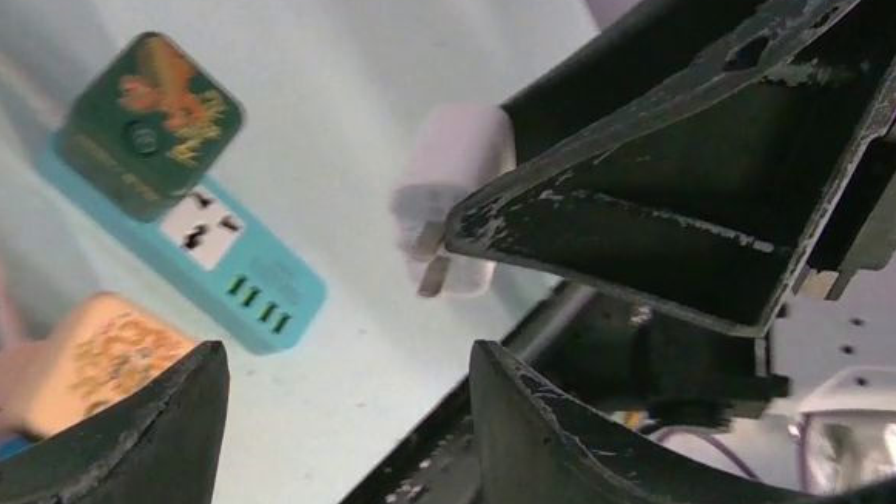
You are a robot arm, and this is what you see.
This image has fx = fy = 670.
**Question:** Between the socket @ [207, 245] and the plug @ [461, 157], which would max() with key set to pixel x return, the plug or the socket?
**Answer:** the plug

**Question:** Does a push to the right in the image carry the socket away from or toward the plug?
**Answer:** toward

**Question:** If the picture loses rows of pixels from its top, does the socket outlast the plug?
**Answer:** yes

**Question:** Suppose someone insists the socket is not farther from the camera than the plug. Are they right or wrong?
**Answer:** wrong

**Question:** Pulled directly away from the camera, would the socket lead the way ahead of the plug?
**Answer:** yes

